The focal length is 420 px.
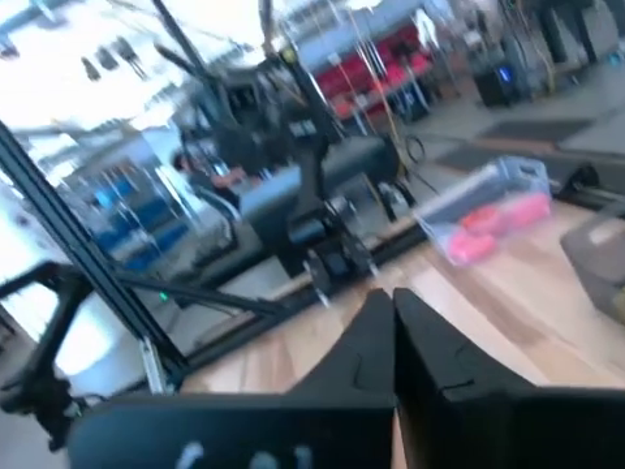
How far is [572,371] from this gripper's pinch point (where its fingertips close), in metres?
0.359

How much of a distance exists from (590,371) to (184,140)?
0.536m

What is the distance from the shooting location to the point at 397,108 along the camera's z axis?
5.021 metres

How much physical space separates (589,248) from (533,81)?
5.238m

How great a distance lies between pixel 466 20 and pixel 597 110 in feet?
6.568

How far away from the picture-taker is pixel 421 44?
4807 millimetres

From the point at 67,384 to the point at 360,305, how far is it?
1.952 feet

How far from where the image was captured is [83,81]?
14.405 feet

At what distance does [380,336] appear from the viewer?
7.8 centimetres

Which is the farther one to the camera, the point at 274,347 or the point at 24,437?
the point at 24,437

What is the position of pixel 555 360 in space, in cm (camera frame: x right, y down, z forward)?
(23.8, 12.3, 39.1)

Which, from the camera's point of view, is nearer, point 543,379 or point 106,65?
point 543,379

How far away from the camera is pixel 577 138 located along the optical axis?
3180 millimetres

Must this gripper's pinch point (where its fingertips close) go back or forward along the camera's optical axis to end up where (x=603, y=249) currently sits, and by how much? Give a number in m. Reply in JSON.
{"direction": "forward", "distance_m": 0.315}

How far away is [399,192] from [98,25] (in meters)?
3.842

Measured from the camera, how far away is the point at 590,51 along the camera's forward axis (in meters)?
4.533

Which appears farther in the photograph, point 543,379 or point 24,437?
point 24,437

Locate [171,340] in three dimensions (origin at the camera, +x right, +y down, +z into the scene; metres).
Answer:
(-0.263, 0.200, 0.812)

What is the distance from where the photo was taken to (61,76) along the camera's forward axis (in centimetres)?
422.6

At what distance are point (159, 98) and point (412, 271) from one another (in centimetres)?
449.3

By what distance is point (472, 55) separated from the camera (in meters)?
4.845

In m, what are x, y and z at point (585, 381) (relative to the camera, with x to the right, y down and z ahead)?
(0.243, 0.131, 0.352)

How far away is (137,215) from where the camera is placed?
4979 mm

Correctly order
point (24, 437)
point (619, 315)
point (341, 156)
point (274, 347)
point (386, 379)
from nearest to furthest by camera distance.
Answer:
1. point (386, 379)
2. point (619, 315)
3. point (274, 347)
4. point (341, 156)
5. point (24, 437)

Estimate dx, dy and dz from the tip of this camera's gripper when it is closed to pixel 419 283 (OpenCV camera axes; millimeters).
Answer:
(153, 59, 555)

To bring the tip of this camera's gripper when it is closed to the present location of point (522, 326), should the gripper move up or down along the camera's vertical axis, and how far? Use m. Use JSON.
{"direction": "down", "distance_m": 0.084}

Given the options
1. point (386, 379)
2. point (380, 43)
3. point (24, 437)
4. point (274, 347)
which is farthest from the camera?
point (380, 43)
